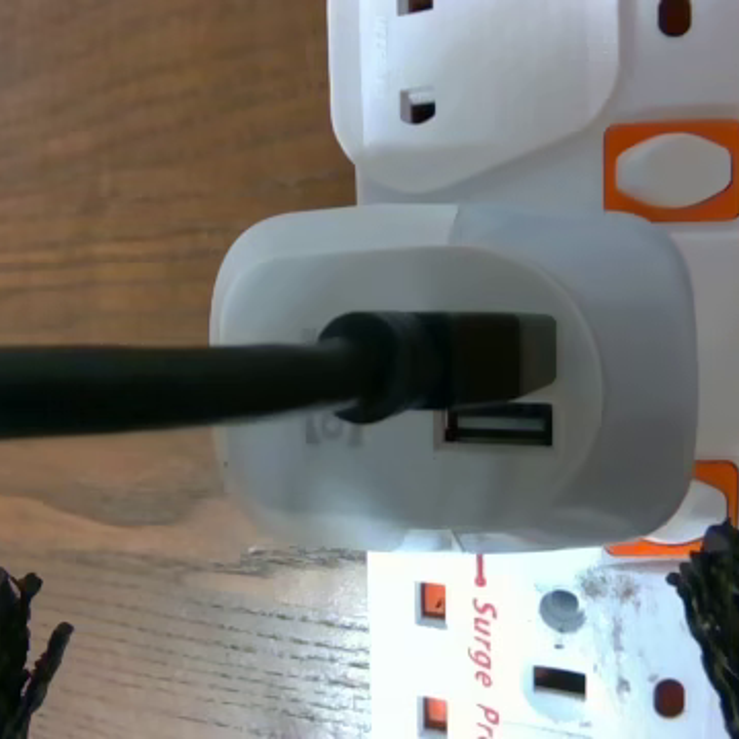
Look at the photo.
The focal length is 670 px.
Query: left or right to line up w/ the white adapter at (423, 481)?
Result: Right.
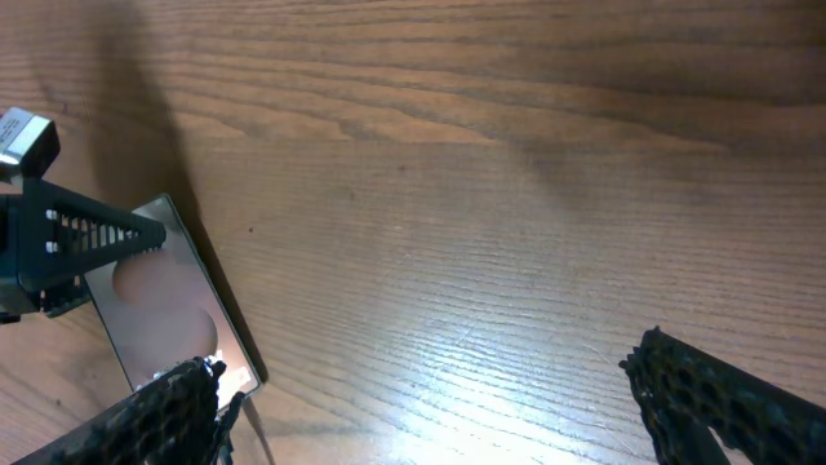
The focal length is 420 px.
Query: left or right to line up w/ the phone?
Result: Left.
